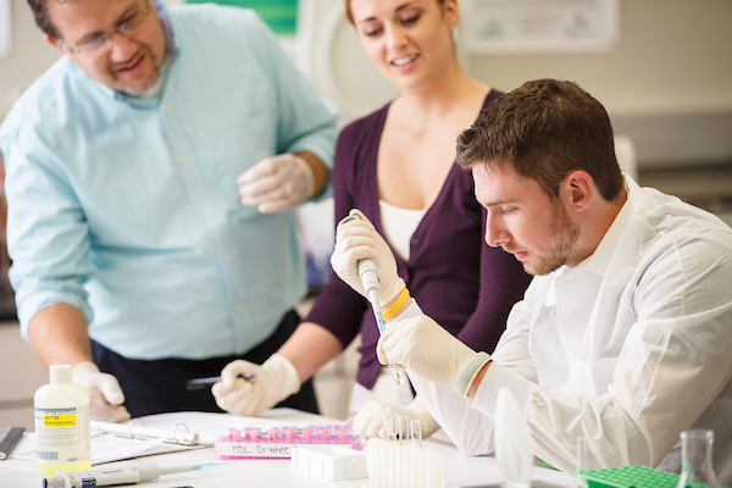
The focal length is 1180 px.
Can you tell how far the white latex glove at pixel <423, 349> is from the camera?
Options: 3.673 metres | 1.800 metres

1.800 metres

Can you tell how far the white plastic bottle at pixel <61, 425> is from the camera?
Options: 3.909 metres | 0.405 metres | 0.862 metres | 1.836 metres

1.836 metres

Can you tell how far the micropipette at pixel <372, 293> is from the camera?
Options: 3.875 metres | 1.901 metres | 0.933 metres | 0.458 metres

1.901 metres

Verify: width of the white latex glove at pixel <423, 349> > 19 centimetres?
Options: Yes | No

No

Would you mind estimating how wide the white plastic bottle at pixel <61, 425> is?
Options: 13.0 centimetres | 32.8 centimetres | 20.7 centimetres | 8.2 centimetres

8.2 centimetres

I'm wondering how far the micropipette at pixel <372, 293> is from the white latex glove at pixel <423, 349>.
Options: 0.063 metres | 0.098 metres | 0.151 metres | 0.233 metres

0.151 metres

